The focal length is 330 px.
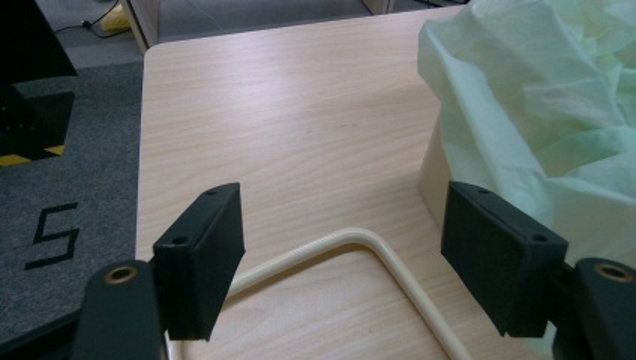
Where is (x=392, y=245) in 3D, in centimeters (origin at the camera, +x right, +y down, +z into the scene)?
(5.7, 4.9, 24.6)

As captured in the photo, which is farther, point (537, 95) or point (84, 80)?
point (84, 80)

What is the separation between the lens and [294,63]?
1.265 feet

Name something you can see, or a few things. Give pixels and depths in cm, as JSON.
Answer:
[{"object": "cream handle", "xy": [380, 254], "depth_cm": 23.3}]

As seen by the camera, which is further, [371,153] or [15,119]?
[15,119]

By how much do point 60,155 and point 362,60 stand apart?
3.906ft

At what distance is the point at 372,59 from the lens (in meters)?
0.40

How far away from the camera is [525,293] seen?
0.224 feet

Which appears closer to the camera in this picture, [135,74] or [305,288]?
[305,288]

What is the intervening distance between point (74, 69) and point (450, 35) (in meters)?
1.36

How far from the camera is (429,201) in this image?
261 millimetres

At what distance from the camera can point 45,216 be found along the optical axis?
3.185 ft

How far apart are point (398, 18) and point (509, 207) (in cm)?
45.3

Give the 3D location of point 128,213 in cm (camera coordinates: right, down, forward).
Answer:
(-57.5, 10.0, 98.3)

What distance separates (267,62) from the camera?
0.39 metres

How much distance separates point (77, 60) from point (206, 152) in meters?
1.64

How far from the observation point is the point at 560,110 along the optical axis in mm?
129

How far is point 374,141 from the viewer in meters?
0.31
